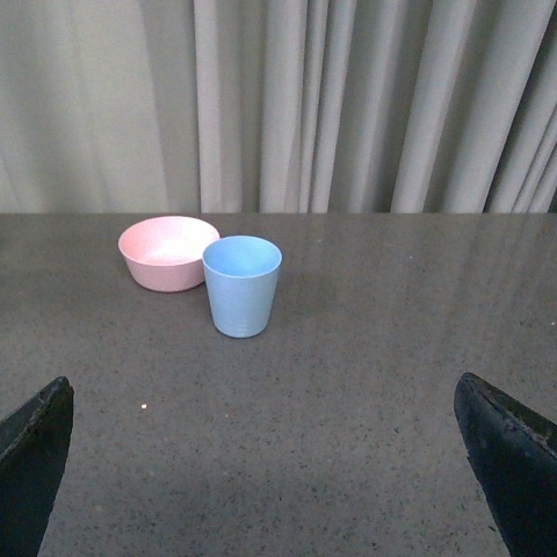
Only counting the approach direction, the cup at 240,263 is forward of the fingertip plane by 35 centimetres.
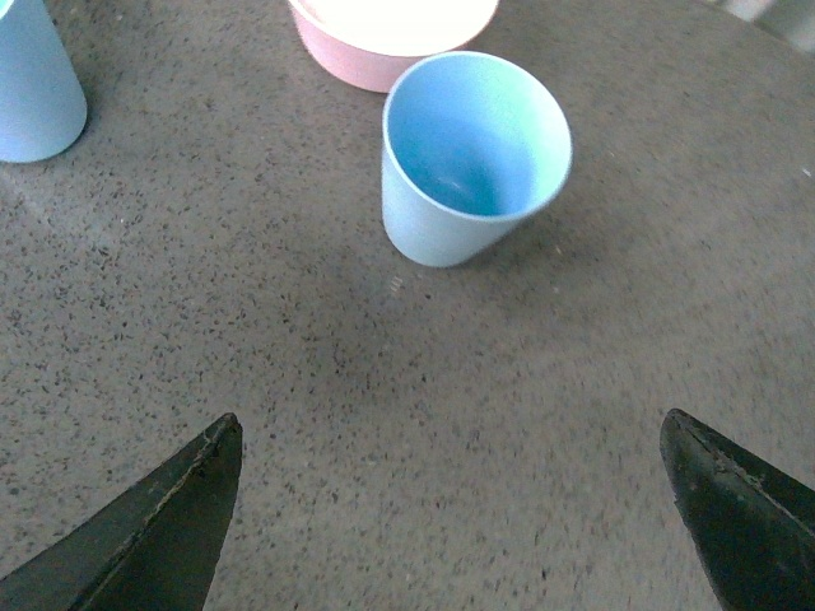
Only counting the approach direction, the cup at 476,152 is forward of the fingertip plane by 18 centimetres.
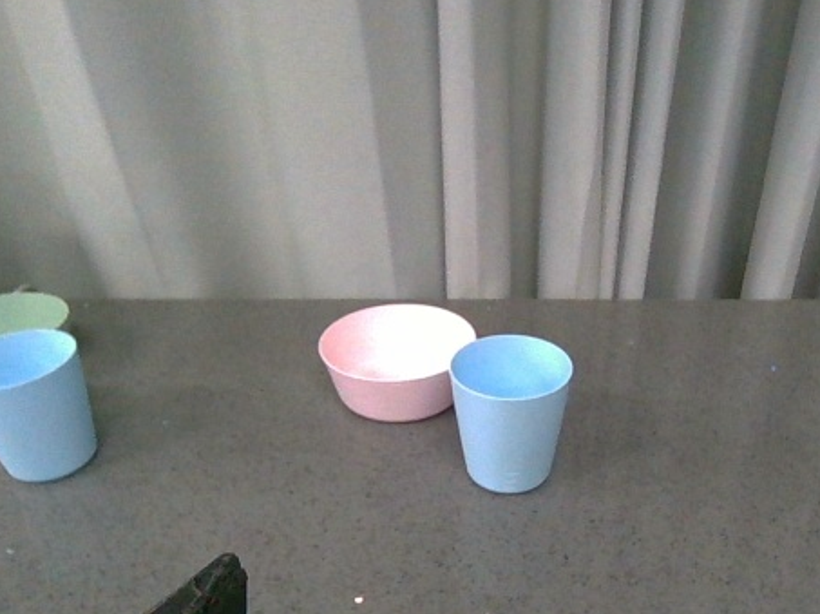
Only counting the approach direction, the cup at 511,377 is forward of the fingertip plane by 35 centimetres.
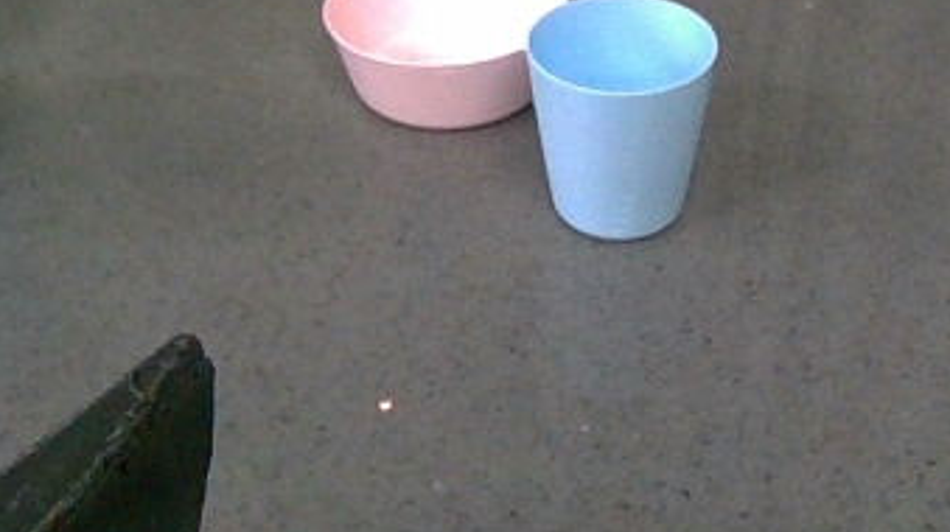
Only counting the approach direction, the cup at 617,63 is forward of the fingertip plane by 35 centimetres.
